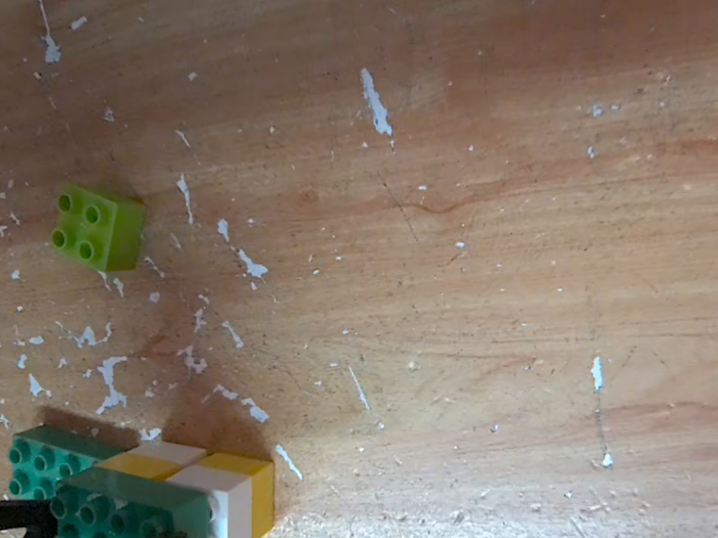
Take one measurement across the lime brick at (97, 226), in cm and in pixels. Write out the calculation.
Actual span ≈ 3.1 cm
Opposite edges: (88, 264), (106, 195)
Apparent span = √((106 − 88)² + (264 − 195)²) = 71 px
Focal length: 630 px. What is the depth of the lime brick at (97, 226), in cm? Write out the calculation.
Depth = focal length × actual span ÷ apparent span = 630 × 3.1 ÷ 71 = 27.5 cm
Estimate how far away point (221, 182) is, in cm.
29.3
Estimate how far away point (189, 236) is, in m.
0.30
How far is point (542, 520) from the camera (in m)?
0.27
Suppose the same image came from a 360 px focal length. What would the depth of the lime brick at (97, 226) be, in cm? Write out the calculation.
Depth = focal length × actual span ÷ apparent span = 360 × 3.1 ÷ 71 = 15.7 cm
